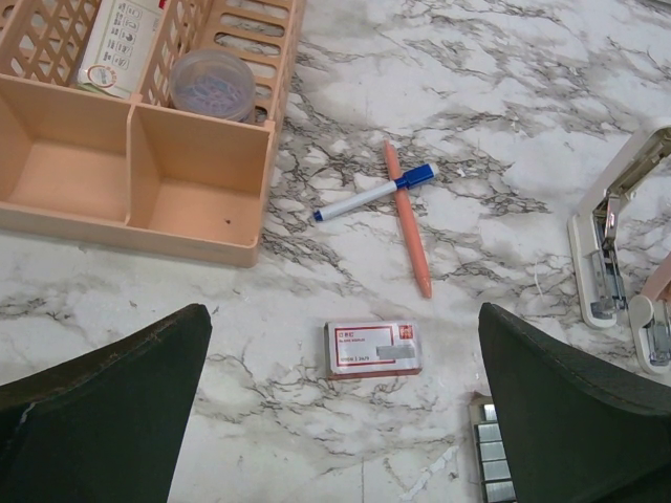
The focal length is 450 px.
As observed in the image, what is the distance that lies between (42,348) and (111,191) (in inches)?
4.41

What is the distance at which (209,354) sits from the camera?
318mm

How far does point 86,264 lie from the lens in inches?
12.88

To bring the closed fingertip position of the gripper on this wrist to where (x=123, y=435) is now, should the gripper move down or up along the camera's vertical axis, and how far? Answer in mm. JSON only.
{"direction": "down", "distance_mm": 18}

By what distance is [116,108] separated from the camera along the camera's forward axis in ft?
0.927

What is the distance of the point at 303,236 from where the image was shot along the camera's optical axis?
0.360m

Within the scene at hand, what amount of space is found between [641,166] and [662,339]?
14.5 centimetres

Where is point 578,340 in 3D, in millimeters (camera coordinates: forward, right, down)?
(367, 204, 75)

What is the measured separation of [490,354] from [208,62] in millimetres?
299

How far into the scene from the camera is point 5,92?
0.918 feet

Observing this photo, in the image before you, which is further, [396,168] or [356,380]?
[396,168]

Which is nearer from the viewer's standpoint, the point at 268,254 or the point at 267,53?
the point at 268,254

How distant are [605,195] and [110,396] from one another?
38.5 cm

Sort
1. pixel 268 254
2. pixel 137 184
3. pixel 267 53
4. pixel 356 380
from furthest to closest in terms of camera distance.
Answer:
pixel 267 53, pixel 268 254, pixel 356 380, pixel 137 184

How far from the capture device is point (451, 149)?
41.3cm

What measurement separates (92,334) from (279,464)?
0.152 metres

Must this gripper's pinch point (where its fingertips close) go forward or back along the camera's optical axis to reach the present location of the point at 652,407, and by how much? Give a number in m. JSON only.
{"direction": "back", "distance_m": 0.086}

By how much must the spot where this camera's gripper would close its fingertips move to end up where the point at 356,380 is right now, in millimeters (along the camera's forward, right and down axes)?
(178, 13, 73)

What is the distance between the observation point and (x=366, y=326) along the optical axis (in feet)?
1.070

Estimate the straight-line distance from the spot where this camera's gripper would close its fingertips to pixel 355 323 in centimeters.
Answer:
18.0

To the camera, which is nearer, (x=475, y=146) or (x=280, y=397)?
(x=280, y=397)

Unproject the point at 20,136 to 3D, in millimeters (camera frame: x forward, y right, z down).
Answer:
(308, -205, -75)

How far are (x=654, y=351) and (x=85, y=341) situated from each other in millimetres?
438

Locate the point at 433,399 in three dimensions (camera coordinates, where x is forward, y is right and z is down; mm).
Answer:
(331, 73, 110)

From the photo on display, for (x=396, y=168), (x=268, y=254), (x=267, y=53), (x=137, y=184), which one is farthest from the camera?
(x=267, y=53)

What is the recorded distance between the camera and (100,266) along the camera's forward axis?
32.8 cm

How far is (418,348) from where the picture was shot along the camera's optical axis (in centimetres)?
32.6
